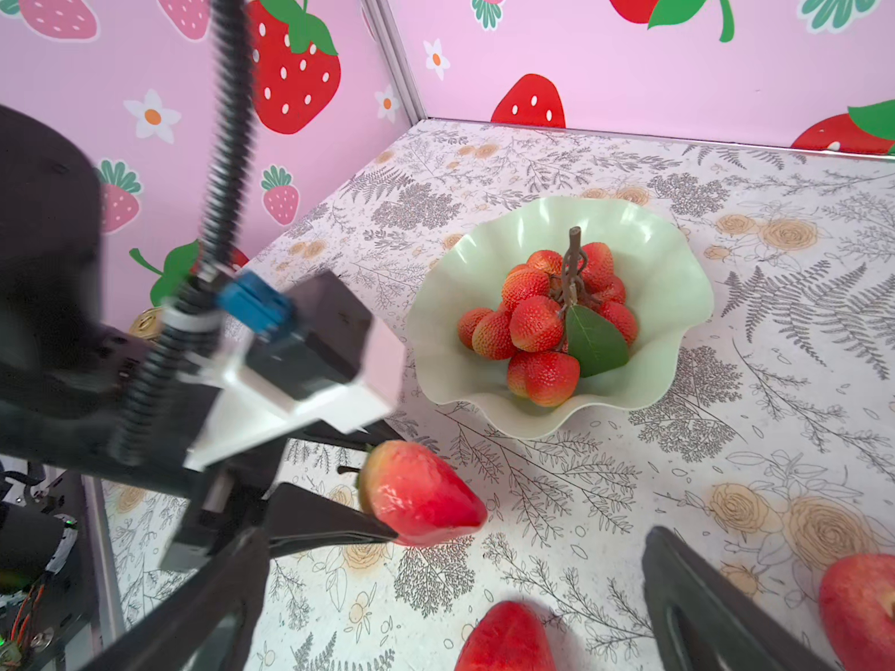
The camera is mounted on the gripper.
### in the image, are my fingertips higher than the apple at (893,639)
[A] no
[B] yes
[B] yes

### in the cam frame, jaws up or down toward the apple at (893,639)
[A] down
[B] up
[A] down

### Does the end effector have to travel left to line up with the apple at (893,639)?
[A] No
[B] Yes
[A] No

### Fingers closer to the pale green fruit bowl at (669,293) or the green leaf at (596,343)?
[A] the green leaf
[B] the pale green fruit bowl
[A] the green leaf

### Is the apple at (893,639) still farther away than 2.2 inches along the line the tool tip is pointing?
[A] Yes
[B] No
[B] No

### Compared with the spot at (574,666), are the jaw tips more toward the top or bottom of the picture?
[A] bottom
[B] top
[B] top

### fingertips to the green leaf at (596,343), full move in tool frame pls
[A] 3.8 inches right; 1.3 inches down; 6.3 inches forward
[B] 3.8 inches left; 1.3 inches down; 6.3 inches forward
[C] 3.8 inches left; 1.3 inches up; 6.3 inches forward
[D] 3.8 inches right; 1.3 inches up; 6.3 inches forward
[A] 3.8 inches right; 1.3 inches down; 6.3 inches forward

